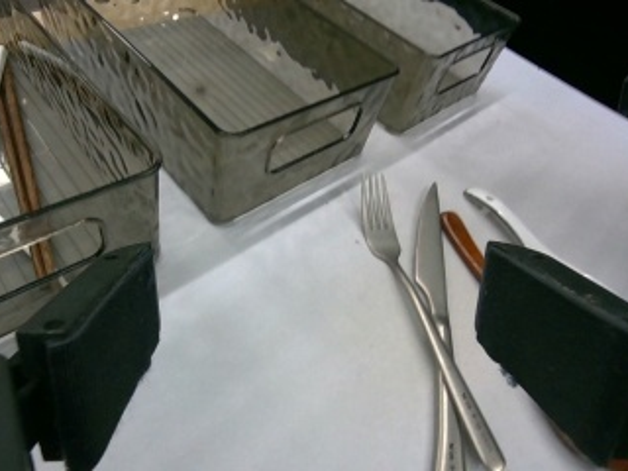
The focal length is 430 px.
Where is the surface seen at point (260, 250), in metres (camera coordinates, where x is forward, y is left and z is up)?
(0.273, 0.035, -0.010)

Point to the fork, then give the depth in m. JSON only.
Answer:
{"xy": [418, 295], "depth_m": 0.279}

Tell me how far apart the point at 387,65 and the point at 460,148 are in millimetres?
129

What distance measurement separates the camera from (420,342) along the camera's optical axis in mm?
261

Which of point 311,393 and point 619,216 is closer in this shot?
point 311,393

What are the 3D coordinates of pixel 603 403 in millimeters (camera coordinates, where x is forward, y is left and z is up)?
(70, -46, -27)

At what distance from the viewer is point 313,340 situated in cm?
24.4

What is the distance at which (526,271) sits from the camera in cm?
8.4

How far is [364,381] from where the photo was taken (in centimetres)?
23.7

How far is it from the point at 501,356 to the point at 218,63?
1.207 ft

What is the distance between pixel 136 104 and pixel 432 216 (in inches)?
8.81

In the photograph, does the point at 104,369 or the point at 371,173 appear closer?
the point at 104,369

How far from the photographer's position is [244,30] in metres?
0.40

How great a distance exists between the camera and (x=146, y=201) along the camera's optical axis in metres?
0.20

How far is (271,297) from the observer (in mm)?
255

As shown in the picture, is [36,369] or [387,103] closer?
[36,369]

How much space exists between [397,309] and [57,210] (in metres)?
0.20

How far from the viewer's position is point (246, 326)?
0.24m
